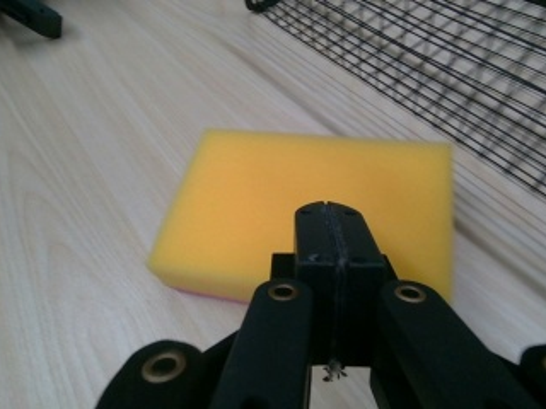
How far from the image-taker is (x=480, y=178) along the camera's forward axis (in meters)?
0.165

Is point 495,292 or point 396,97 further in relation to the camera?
point 396,97

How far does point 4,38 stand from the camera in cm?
31.5

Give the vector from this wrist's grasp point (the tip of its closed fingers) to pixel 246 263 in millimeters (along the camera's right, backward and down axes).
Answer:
(-22, -10, 13)

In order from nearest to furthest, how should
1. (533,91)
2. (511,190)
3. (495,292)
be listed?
1. (495,292)
2. (511,190)
3. (533,91)

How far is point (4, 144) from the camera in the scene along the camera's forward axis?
9.45 inches

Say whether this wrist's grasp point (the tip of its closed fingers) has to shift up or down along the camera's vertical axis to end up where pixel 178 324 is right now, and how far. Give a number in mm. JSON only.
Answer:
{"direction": "down", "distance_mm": 44}

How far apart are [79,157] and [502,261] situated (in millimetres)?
225

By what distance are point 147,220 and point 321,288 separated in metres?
0.134

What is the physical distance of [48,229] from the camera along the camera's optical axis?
7.73 inches

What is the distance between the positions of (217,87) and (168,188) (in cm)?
7.6

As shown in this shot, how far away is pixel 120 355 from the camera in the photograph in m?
0.154

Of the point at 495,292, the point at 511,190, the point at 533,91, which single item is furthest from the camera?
the point at 533,91

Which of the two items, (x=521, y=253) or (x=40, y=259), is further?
(x=40, y=259)

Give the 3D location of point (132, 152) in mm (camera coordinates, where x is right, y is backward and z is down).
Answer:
(-80, -215, -30)

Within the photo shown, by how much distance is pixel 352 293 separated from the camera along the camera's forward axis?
7.4cm

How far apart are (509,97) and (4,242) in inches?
10.69

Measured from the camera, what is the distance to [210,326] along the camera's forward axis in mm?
153

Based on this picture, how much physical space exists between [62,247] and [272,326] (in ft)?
0.539

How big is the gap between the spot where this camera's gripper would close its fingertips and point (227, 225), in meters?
0.043

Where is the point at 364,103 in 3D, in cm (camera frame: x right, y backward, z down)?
(5.1, -20.3, -5.6)

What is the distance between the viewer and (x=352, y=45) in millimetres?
230

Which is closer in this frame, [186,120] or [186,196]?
[186,196]

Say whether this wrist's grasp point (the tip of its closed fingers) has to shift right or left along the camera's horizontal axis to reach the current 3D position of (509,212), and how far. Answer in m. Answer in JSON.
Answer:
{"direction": "right", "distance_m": 0.088}

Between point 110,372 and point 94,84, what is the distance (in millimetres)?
192

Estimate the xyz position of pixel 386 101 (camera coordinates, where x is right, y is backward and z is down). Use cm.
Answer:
(6.2, -20.0, -5.6)

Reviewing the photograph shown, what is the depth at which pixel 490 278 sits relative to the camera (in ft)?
0.465
